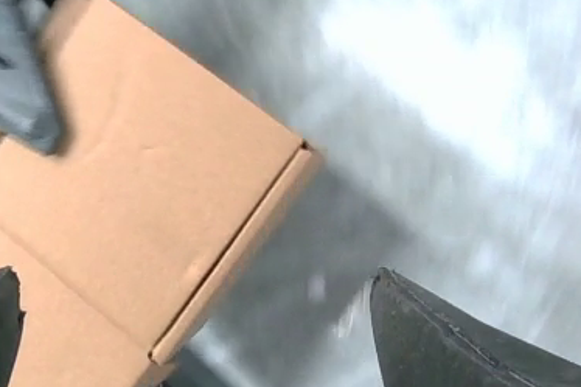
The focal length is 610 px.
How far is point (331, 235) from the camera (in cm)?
31.3
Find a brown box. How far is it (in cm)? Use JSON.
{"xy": [126, 229], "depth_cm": 22.7}
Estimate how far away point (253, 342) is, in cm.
33.0
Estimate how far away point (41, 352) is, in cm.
23.6
